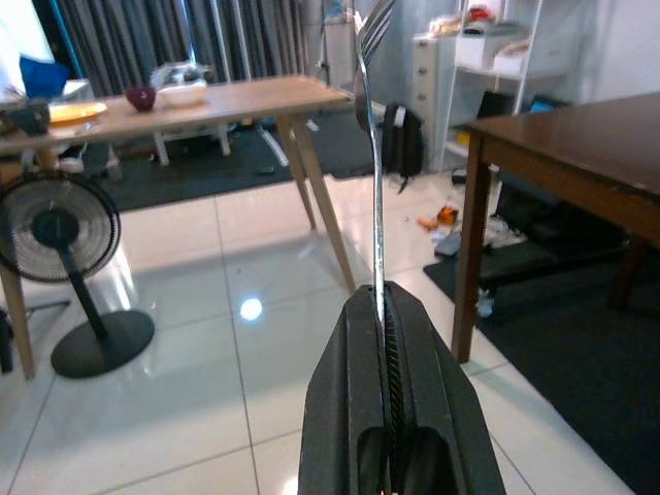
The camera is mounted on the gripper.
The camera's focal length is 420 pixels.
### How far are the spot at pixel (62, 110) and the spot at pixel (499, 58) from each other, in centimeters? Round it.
My estimate is 169cm.

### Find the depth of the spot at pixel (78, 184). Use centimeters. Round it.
Around 113cm.

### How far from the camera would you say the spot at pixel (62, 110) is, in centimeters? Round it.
The spot at pixel (62, 110) sits about 121cm away.

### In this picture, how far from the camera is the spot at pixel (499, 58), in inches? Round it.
That's 71in.

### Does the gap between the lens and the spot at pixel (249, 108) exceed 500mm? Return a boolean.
True

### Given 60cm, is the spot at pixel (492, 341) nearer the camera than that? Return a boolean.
False

